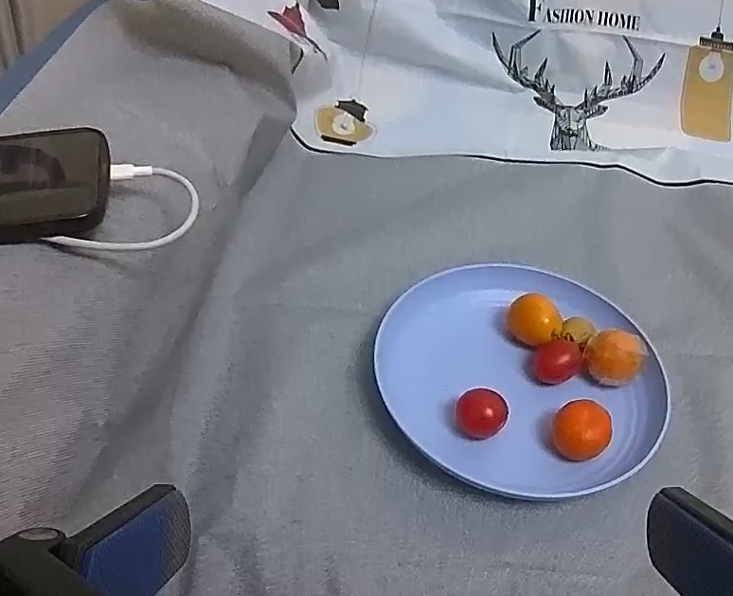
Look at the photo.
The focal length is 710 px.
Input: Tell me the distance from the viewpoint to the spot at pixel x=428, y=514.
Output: 38.1 cm
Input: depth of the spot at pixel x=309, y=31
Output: 62.8 cm
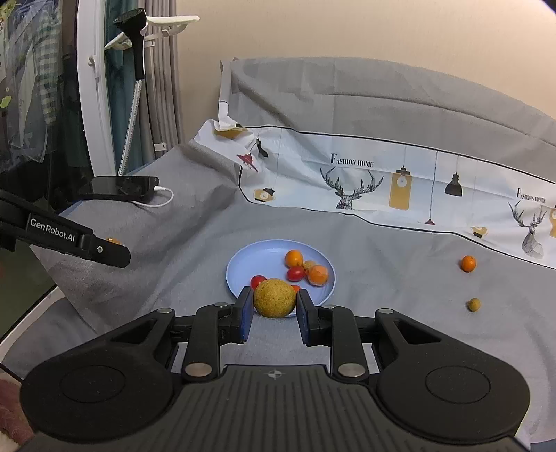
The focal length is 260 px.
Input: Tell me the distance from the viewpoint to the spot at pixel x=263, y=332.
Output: 37.7 cm
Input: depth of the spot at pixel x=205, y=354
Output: 6.5 cm
